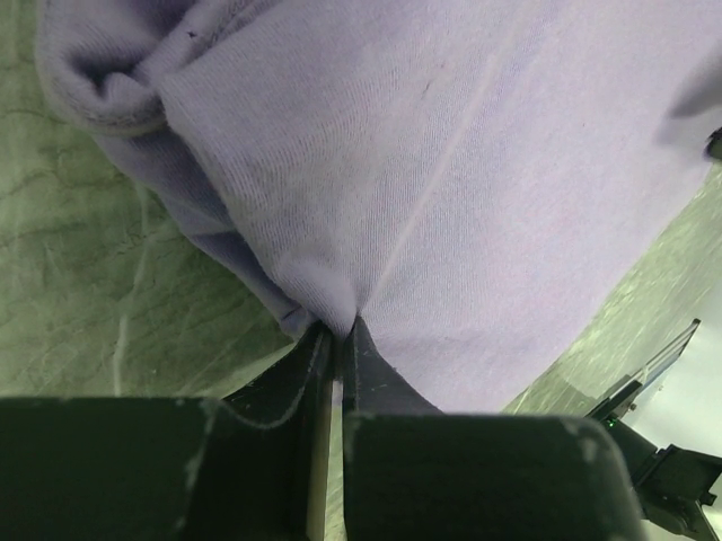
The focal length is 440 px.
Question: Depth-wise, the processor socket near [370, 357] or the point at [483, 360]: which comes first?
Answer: I don't see any processor socket in this image.

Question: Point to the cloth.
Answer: [451, 169]

